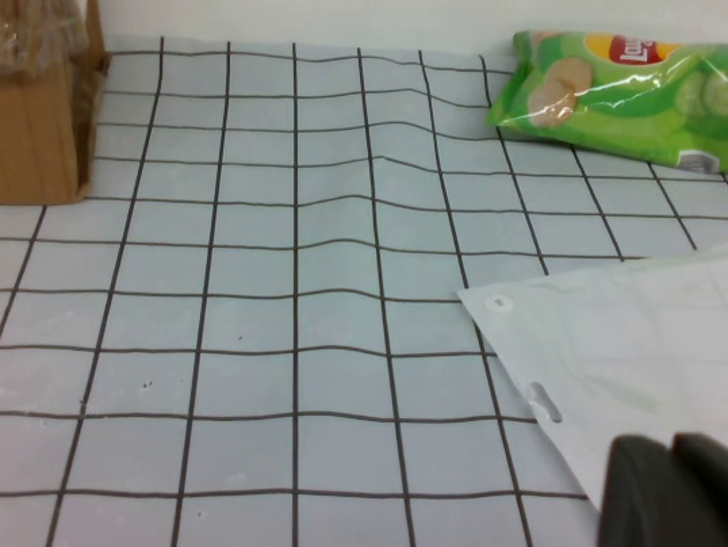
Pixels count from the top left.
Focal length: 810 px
**Question:** Determine the additional camera distance of the point at (376, 188) over the point at (146, 377). Roughly is fine.
**Answer:** 4 inches

**Question:** Estimate the camera's range to the point at (161, 15). Roughly is fine.
**Answer:** 21 inches

**Question:** What's the depth of the point at (283, 50) in this frame? Roughly is fine.
**Answer:** 22 inches

**Question:** Depth to the point at (537, 397), please. Roughly is fine.
**Answer:** 14 inches

**Question:** Can you tell how far the point at (397, 234) is from the camera? Roughly is fine.
**Answer:** 17 inches

**Question:** What's the range from the camera to the point at (42, 103)? Roughly is fine.
**Answer:** 15 inches

**Question:** What's the 3D distance the point at (42, 103) to the point at (376, 188)? Roughly is fine.
**Answer:** 7 inches

